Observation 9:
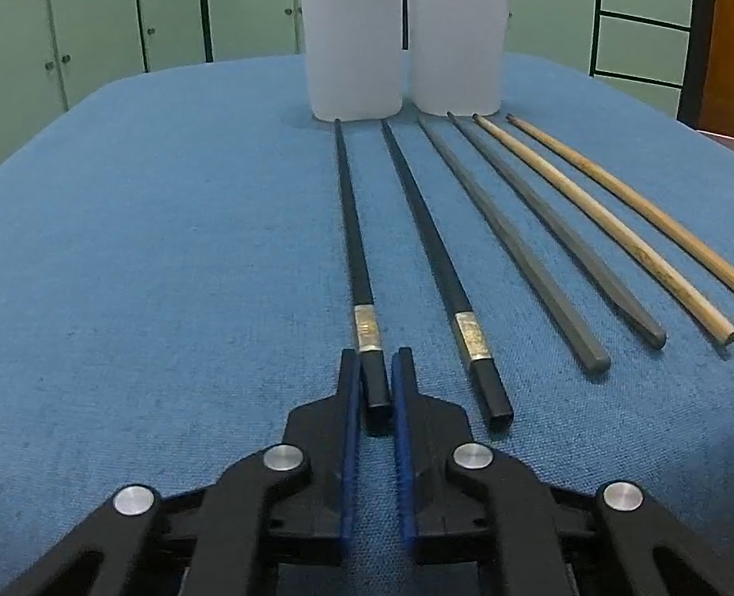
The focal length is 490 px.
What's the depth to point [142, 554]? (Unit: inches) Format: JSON {"value_in": 2.2}
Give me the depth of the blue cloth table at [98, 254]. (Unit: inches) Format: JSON {"value_in": 7.4}
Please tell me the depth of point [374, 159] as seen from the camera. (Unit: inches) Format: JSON {"value_in": 10.3}
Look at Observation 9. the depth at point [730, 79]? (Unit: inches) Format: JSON {"value_in": 66.6}
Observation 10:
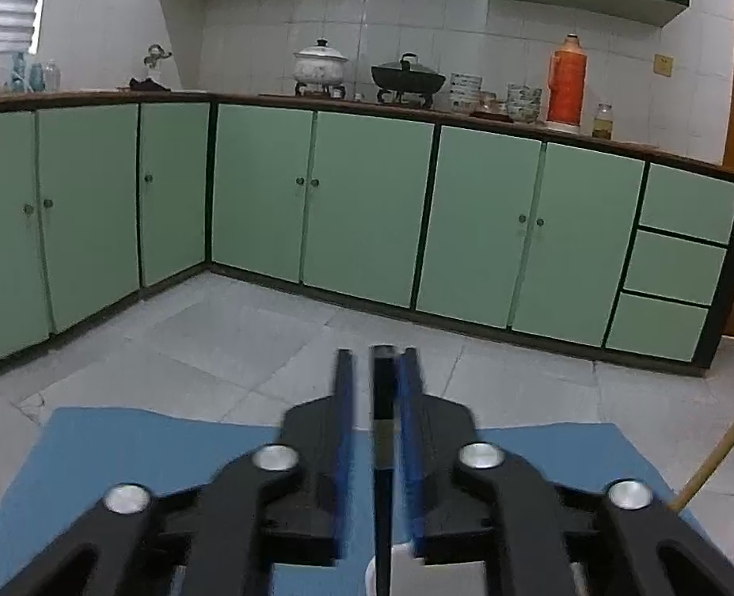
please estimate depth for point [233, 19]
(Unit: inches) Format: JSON {"value_in": 86.4}
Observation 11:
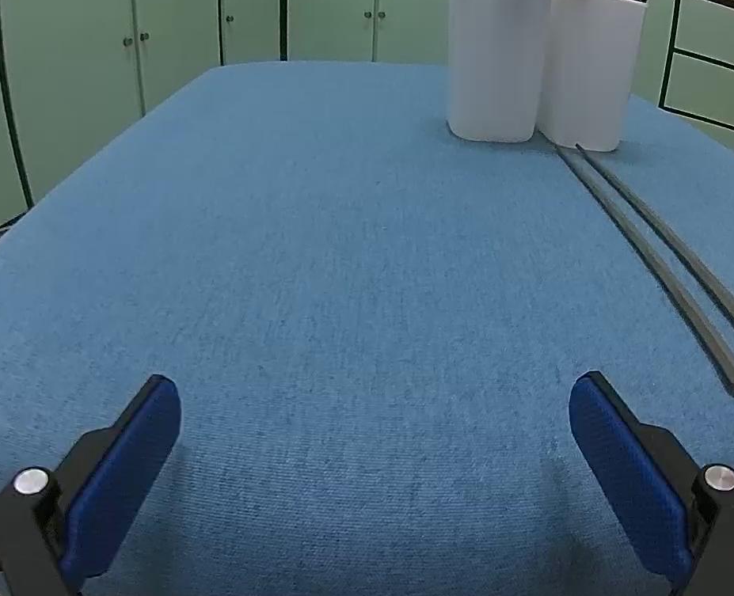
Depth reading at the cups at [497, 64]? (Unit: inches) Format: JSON {"value_in": 11.7}
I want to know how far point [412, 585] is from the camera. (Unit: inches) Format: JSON {"value_in": 3.8}
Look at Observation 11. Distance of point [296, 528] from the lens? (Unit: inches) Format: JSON {"value_in": 4.3}
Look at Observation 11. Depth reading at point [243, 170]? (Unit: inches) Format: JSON {"value_in": 10.9}
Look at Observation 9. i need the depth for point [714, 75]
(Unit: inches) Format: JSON {"value_in": 67.5}
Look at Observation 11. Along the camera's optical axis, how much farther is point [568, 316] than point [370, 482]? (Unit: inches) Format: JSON {"value_in": 2.2}
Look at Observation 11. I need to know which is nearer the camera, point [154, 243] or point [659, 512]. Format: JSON {"value": "point [659, 512]"}
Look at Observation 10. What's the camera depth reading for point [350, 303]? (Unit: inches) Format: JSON {"value_in": 76.0}
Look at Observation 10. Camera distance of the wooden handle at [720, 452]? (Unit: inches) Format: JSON {"value_in": 6.8}
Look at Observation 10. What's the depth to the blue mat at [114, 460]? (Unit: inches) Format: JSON {"value_in": 13.8}
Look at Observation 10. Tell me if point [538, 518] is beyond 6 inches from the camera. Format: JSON {"value": false}
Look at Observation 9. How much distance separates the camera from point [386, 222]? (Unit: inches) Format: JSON {"value_in": 8.1}
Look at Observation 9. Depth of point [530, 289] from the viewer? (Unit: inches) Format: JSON {"value_in": 6.6}
